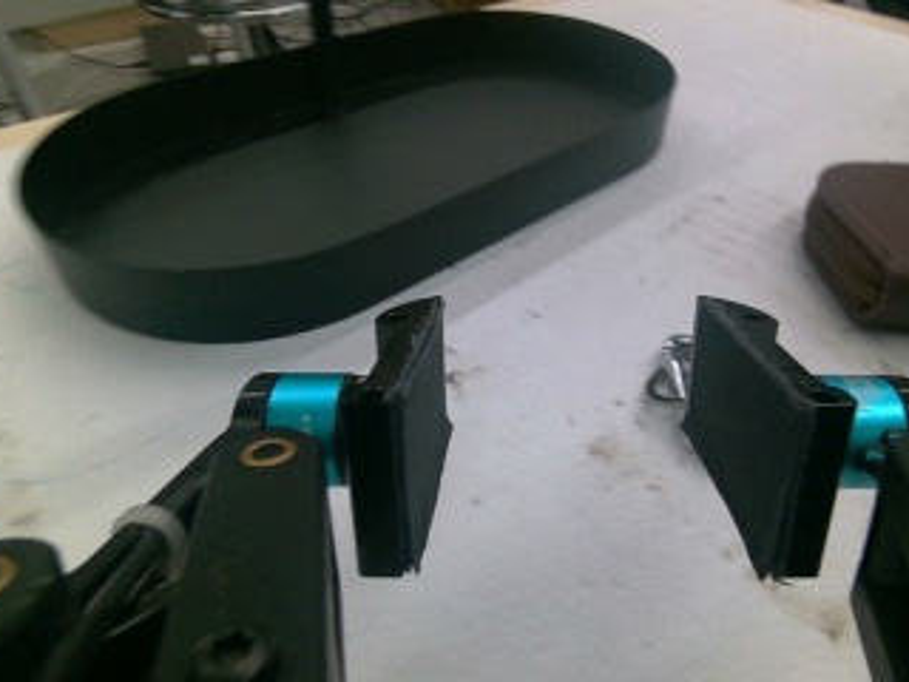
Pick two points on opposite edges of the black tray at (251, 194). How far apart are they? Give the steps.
Actual size ~ 24.3 cm
Edge pixels: (49, 249), (665, 103)
Size in pixels = sqrt((665 - 49)**2 + (249 - 103)**2) = 633 px
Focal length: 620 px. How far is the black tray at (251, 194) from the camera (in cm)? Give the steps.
Depth = focal length * actual size / size in pixels = 620 * 24.3 / 633 = 23.8 cm
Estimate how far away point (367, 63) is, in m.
0.327
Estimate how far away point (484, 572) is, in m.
0.150
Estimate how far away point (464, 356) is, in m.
0.201
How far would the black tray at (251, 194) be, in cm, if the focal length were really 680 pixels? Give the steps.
Depth = focal length * actual size / size in pixels = 680 * 24.3 / 633 = 26.1 cm
